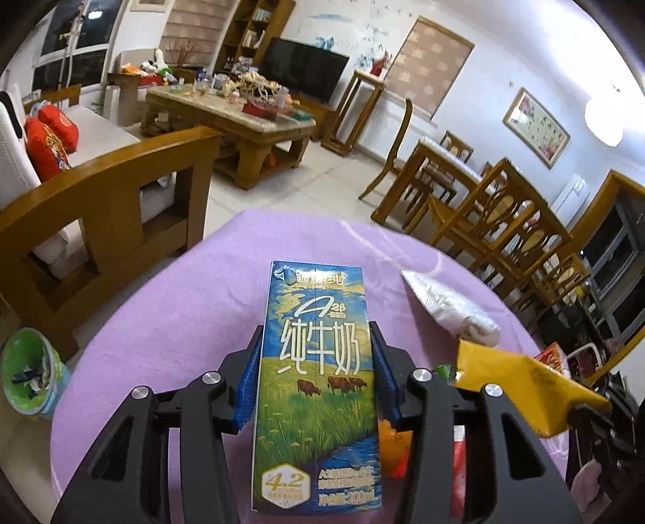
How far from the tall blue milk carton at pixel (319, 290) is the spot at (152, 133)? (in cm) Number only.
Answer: 237.6
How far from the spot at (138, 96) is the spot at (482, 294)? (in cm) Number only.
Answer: 289.9
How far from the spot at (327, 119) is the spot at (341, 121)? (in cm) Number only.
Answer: 21.3
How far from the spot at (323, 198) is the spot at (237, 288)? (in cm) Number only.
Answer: 183.8
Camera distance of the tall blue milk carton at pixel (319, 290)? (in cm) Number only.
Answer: 12.3
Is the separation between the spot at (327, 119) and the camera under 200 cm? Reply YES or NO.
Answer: NO
